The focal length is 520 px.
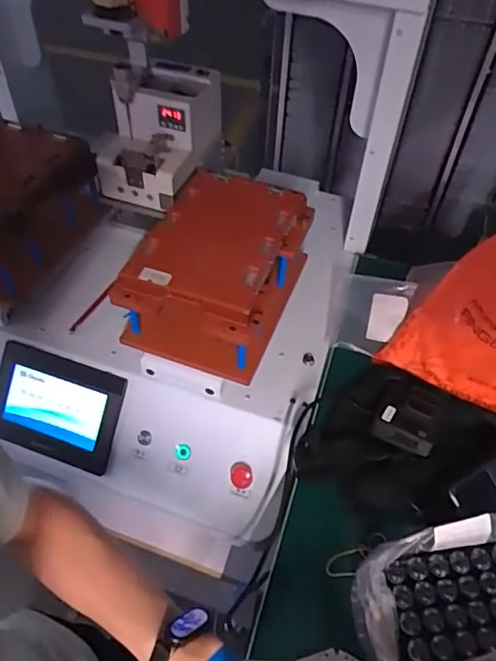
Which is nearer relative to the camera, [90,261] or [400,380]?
[400,380]

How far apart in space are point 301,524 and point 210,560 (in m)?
0.228

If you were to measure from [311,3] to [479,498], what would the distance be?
63.3cm

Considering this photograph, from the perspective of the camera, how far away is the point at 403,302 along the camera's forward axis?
75.7 cm

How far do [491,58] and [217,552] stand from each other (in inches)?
47.35

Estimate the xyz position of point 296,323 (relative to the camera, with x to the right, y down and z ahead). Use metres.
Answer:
(0.075, -0.010, 0.805)

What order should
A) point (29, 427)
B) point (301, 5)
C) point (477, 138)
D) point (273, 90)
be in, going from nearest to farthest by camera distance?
point (301, 5) → point (29, 427) → point (477, 138) → point (273, 90)

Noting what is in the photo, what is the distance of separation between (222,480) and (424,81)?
109.4cm

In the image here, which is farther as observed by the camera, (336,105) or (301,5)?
(336,105)

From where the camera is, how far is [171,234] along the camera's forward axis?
674mm

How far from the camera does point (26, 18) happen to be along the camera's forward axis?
2.684 feet

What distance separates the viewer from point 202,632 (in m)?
0.425

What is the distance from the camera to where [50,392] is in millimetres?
745

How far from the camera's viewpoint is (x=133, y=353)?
73.5 centimetres

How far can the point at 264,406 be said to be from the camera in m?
0.706

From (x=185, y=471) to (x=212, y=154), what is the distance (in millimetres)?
513

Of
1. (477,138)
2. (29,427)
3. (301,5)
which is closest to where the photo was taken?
(301,5)

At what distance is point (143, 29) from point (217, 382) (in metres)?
0.440

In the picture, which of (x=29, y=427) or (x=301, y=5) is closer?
(x=301, y=5)

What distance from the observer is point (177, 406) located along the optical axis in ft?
2.363

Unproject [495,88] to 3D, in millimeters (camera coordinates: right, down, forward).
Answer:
(605, -591, 1279)

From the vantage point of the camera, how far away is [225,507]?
70.8 centimetres

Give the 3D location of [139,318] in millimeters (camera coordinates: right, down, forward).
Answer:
(-138, -16, 665)
